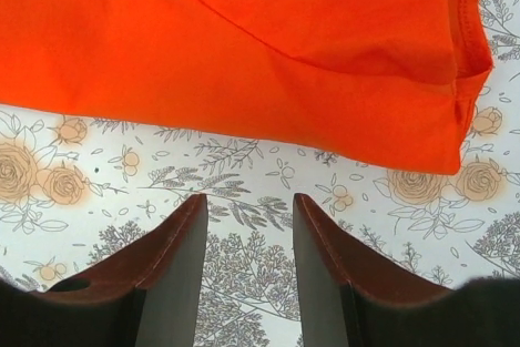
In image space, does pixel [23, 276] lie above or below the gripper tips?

below

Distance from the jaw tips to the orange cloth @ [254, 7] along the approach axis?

0.156 metres

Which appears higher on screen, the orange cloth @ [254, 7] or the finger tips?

the orange cloth @ [254, 7]

